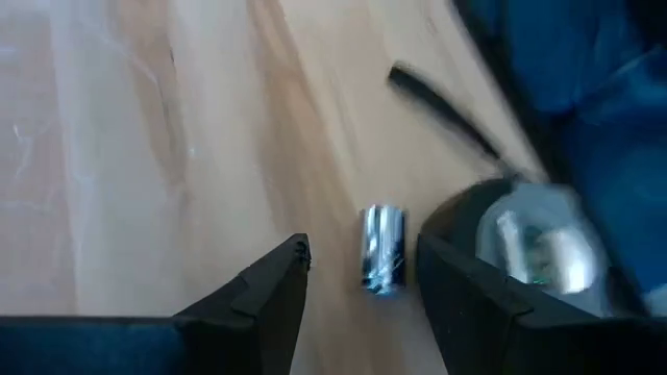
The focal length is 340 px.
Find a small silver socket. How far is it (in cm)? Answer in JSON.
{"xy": [380, 248], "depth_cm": 11.1}
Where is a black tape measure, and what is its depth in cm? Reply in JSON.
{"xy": [532, 250], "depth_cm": 10.4}
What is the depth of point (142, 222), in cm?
10.7
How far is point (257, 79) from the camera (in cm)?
13.9
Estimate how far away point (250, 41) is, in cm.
14.5
